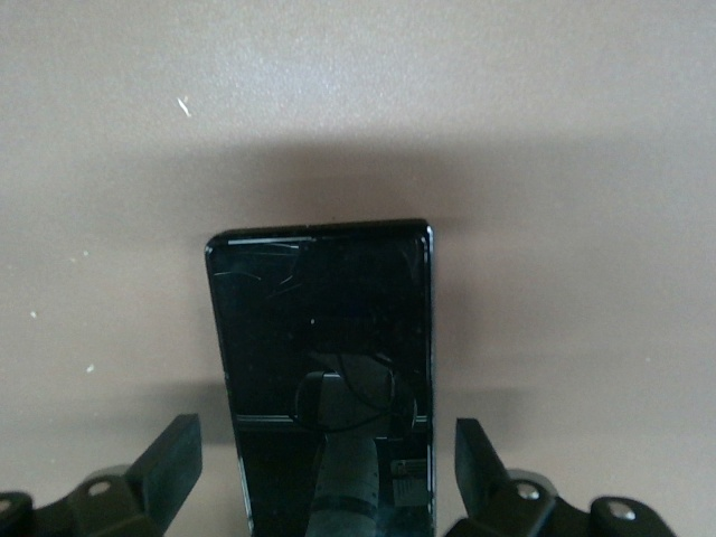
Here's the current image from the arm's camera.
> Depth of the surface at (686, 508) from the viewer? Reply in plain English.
Measured from the camera, the surface at (686, 508) is 17.6 cm away.
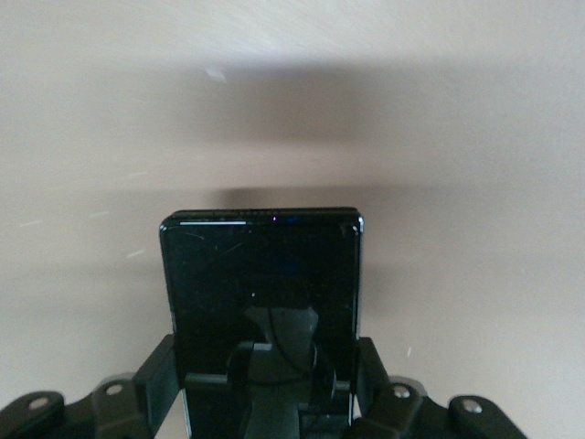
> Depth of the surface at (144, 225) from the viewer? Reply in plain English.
Measured from the camera, the surface at (144, 225) is 17.6 cm away.
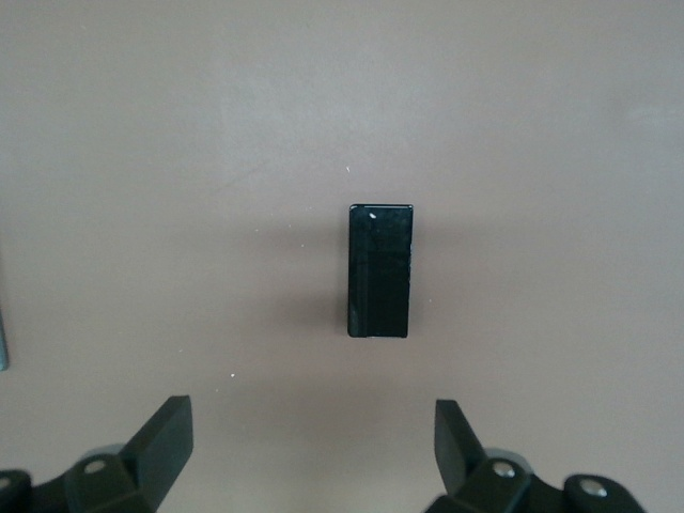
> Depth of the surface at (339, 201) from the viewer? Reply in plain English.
Measured from the camera, the surface at (339, 201) is 46.5 cm away.
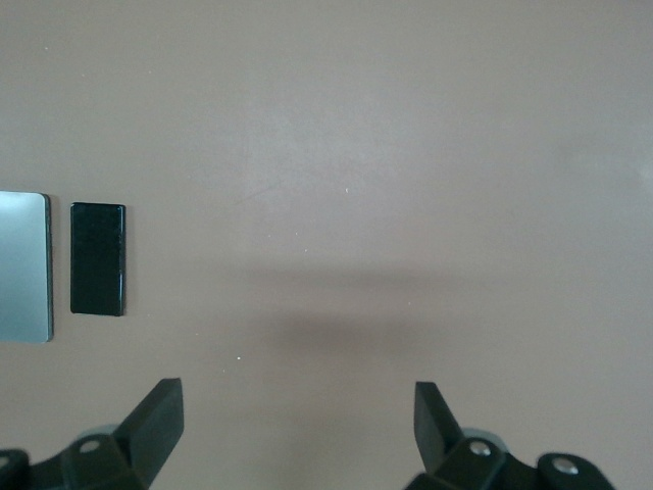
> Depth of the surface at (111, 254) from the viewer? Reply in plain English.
Measured from the camera, the surface at (111, 254) is 54.6 cm away.
